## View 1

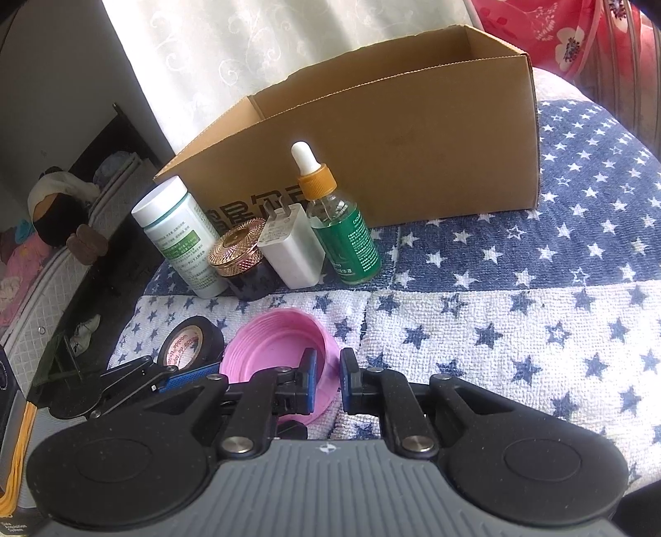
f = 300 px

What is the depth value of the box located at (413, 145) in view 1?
17.2 cm
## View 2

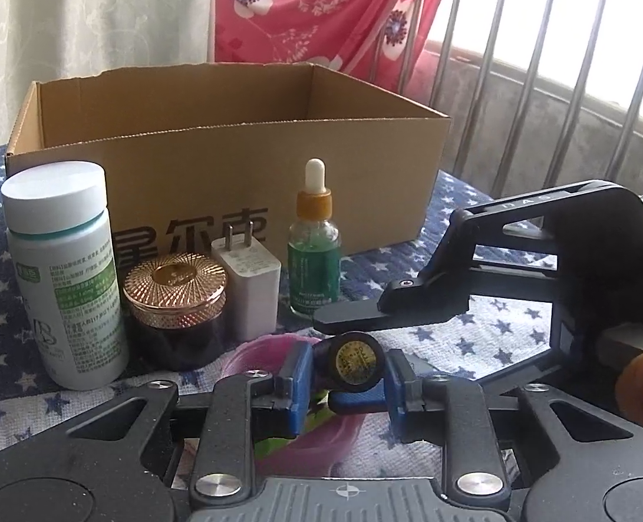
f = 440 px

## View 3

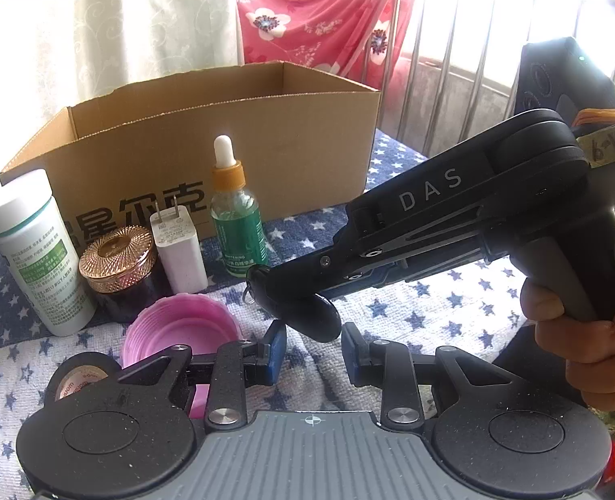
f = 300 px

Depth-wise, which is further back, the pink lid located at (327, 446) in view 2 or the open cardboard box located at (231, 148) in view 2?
The open cardboard box
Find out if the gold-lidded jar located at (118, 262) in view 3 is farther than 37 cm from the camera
No
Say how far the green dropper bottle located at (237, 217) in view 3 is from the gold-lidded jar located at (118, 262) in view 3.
8.4 cm
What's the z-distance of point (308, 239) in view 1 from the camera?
21.8 cm
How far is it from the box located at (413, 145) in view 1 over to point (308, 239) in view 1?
9.7 cm
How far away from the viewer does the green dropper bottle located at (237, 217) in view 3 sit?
19.4 cm
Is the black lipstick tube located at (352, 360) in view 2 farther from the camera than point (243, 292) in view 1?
No
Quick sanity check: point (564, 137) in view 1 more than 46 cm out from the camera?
No
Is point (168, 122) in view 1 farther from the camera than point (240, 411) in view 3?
Yes
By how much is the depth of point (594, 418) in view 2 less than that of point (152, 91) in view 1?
28.2 cm
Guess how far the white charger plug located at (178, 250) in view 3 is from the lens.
18.2 cm
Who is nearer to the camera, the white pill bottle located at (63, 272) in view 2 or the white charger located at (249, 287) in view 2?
The white pill bottle
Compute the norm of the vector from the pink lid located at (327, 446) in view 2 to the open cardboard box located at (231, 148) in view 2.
16.3 cm
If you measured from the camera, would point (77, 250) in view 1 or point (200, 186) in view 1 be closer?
Point (200, 186) in view 1
